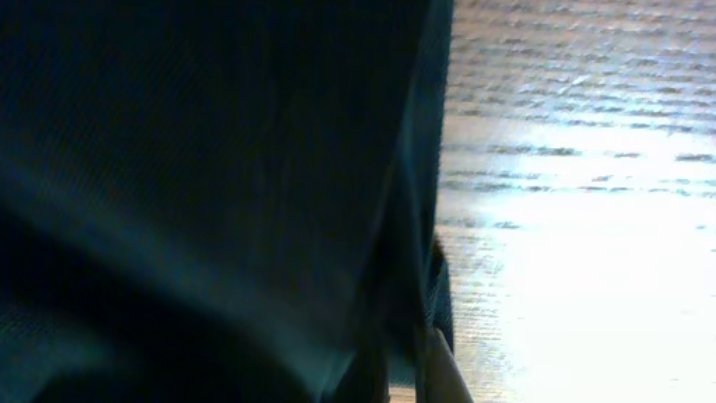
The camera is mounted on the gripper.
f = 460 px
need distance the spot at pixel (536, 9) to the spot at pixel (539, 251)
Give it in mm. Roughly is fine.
Straight line: 59 millimeters.
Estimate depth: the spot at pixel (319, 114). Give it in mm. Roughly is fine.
Roughly 92 millimeters from the viewpoint.
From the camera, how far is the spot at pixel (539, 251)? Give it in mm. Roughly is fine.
That's 112 millimeters.
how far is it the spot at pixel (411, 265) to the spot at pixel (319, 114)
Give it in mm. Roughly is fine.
approx 42 millimeters
